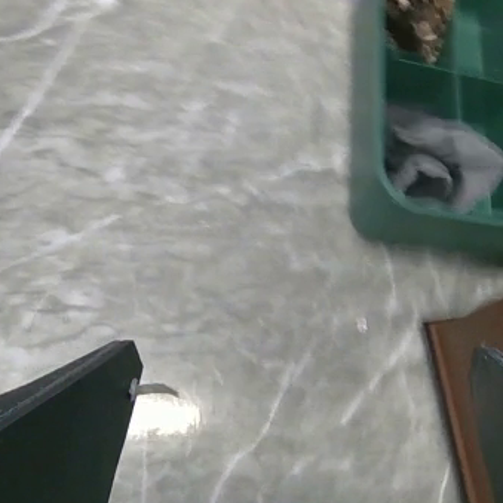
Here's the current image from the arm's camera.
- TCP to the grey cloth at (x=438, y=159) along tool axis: 21.0 cm
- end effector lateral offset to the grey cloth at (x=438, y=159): right 7.3 cm
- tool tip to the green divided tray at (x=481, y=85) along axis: 28.9 cm
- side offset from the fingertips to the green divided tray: right 11.1 cm
